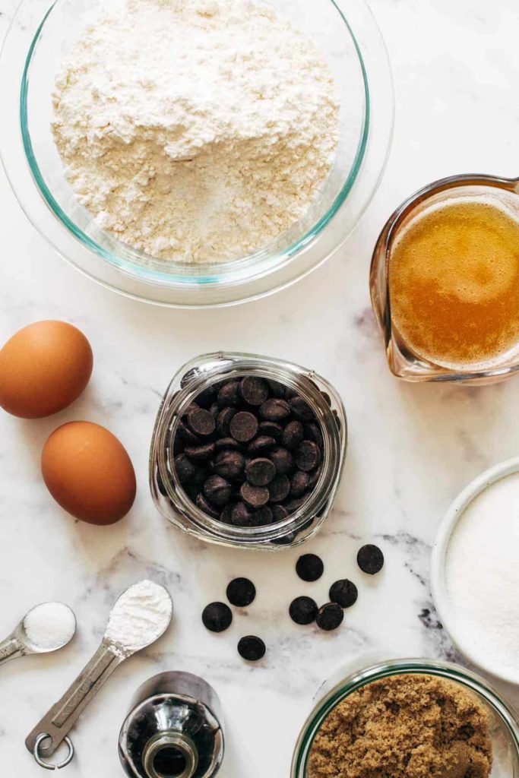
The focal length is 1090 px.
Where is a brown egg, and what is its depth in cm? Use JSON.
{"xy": [89, 472], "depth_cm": 54.0}
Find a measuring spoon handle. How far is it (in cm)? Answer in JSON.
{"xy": [74, 700], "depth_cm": 57.2}
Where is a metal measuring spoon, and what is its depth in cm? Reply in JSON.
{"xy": [99, 671], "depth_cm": 57.0}
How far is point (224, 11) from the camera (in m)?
0.531
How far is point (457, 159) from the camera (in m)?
0.586
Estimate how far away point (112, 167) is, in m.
0.524
